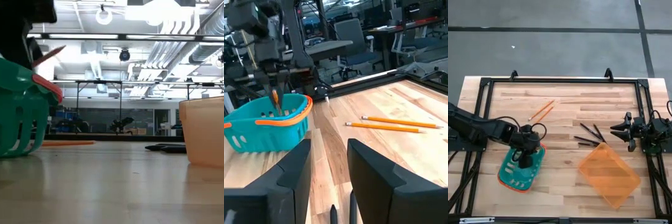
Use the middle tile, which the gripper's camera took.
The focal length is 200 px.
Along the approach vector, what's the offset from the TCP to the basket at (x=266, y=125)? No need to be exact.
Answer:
Roughly 320mm.
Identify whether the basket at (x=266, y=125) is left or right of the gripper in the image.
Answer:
Left.
